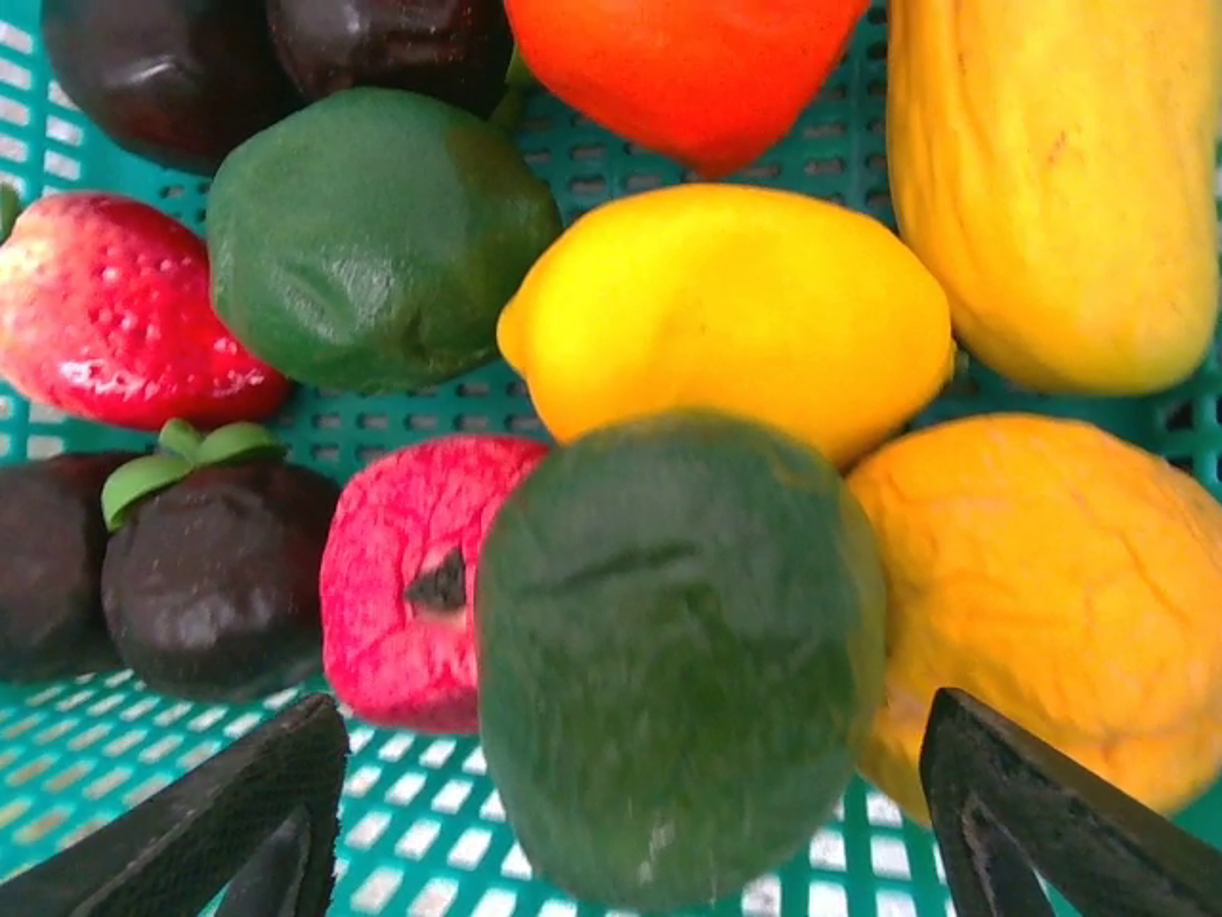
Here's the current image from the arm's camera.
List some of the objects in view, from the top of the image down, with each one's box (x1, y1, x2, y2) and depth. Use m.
- green plastic basket: [0, 0, 1222, 917], 0.139 m
- yellow papaya: [888, 0, 1222, 395], 0.121 m
- orange-red toy fruit: [506, 0, 869, 180], 0.136 m
- yellow papaya: [498, 183, 955, 466], 0.126 m
- dark green avocado: [475, 411, 886, 911], 0.085 m
- yellow papaya: [848, 413, 1222, 823], 0.102 m
- red toy apple: [321, 434, 548, 734], 0.138 m

